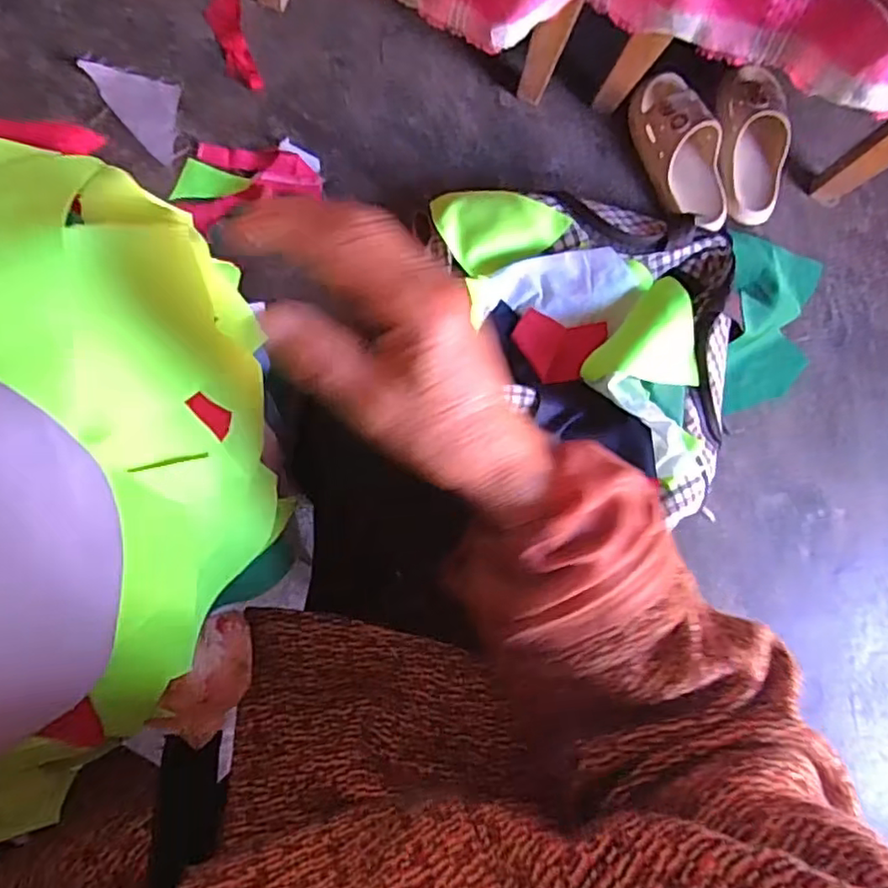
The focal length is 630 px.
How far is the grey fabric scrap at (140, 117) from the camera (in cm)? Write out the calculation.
Edge pixels: (78, 59), (173, 164)
Physical size ≈ 17.3 cm
Apparent size = √((173 − 78)² + (164 − 59)²) = 142 px
Distance = focal length × physical size / apparent size = 630 × 17.3 / 142 = 76.8 cm
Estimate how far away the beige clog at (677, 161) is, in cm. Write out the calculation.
Edge pixels: (649, 78), (720, 229)
Physical size ≈ 22.6 cm
Apparent size = √((720 − 649)² + (229 − 78)²) = 167 px
Distance = focal length × physical size / apparent size = 630 × 22.6 / 167 = 85.3 cm
